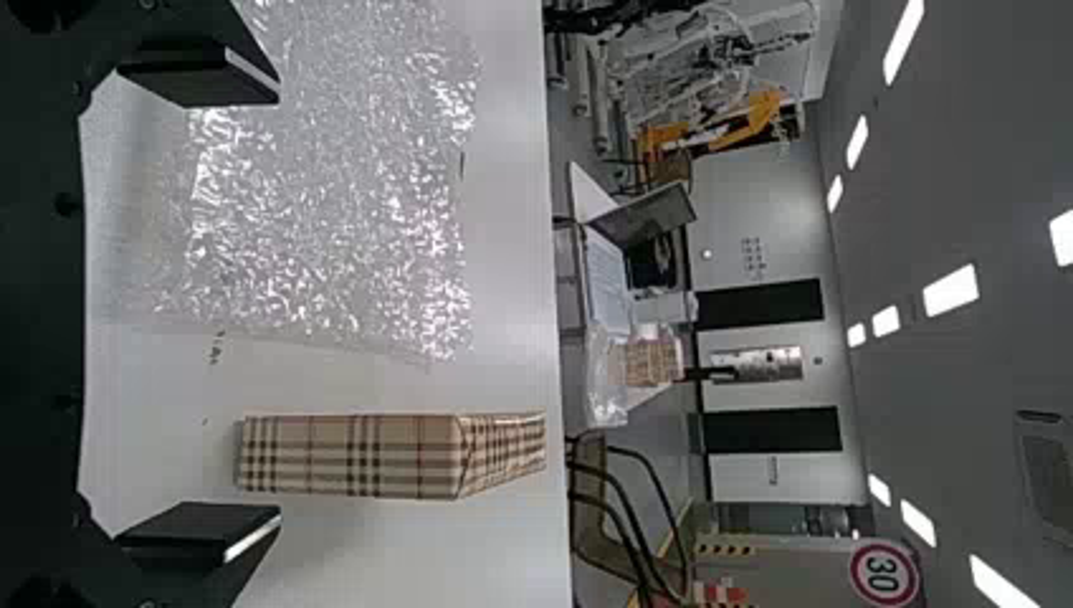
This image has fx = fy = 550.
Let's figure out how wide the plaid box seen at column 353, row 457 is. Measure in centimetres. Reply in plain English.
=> The breadth of the plaid box seen at column 353, row 457 is about 3.1 centimetres.
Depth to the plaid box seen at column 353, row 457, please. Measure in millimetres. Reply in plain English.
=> The distance from the camera to the plaid box seen at column 353, row 457 is 214 millimetres.
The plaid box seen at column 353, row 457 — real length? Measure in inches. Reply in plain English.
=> The longest measurement of the plaid box seen at column 353, row 457 is around 5.6 inches.
